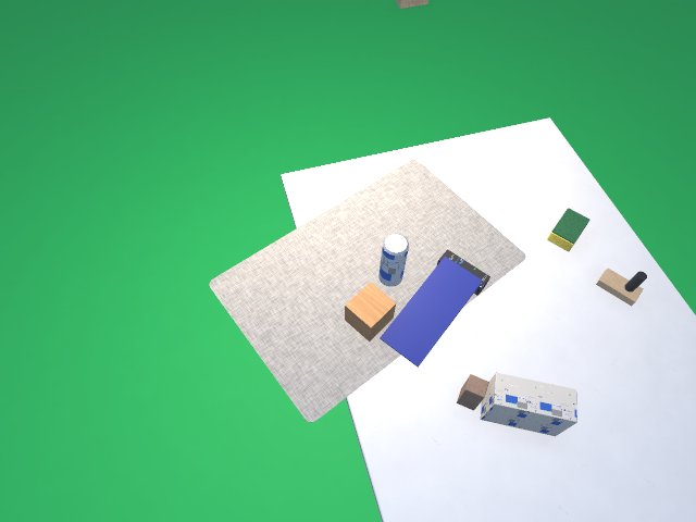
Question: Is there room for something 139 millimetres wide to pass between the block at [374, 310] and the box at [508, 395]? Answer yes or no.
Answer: Yes.

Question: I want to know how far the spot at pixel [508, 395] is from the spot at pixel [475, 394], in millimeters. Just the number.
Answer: 55

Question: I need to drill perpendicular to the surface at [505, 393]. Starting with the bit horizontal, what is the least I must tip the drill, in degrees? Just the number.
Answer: 90

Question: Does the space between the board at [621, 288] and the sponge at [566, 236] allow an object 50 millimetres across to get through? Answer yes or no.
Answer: Yes.

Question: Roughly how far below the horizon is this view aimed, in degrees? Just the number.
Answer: 58

